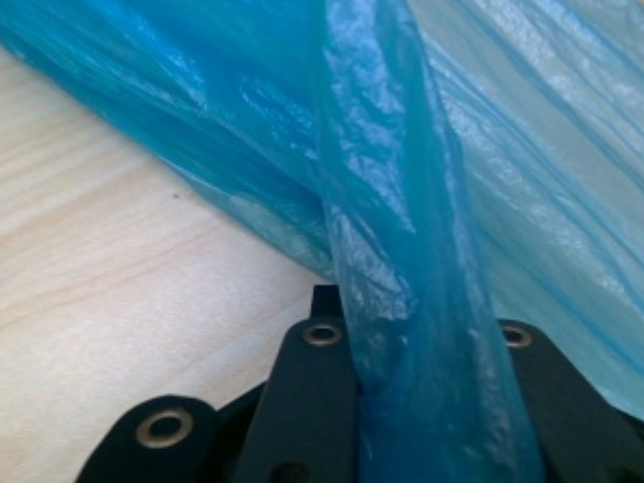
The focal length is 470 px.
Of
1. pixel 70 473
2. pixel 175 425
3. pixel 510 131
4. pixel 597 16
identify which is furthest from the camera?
pixel 597 16

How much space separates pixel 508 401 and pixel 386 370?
0.061 feet

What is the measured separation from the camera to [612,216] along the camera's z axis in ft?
0.342

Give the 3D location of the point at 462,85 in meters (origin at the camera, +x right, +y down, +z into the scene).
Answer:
(0.041, -0.045, 0.134)

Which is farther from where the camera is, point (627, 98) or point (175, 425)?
point (627, 98)

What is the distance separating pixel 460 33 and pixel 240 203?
9.7 cm

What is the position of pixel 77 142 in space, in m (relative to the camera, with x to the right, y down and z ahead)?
(-0.072, -0.029, 0.144)

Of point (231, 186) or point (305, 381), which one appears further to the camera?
point (231, 186)

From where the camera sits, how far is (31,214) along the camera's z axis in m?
0.133

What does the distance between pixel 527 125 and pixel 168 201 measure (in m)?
0.100

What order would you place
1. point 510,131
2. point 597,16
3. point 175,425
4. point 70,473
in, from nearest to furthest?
point 175,425 → point 70,473 → point 510,131 → point 597,16

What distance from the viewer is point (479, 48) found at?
0.485 ft

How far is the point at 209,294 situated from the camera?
0.389ft

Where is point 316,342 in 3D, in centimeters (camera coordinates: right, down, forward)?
(-0.1, 1.7, 7.8)

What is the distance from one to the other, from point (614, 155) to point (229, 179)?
0.098m

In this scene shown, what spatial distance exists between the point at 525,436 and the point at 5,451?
0.348 ft

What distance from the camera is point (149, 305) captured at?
0.388 ft

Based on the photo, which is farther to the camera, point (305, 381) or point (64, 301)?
point (64, 301)

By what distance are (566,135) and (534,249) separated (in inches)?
1.63

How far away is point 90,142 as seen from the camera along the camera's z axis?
0.143 meters

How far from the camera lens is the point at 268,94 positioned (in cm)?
12.7

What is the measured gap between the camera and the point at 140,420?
0.210ft

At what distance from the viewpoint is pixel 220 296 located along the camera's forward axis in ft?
0.388
